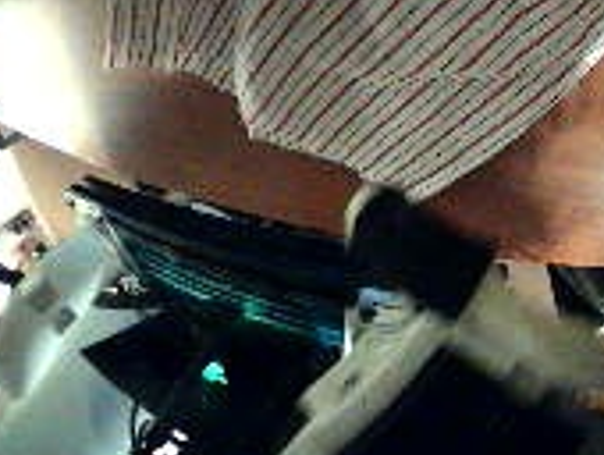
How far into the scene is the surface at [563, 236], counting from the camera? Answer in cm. About 7.3 centimetres.
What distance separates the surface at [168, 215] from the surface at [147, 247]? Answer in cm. About 7.0 centimetres.
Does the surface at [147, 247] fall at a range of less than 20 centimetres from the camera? No.
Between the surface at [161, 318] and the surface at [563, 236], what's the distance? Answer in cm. About 59.3 centimetres.
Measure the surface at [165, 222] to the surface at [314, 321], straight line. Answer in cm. About 19.9 centimetres.
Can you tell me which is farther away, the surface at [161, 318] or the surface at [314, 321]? The surface at [161, 318].
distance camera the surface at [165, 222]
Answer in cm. About 30.2 centimetres.
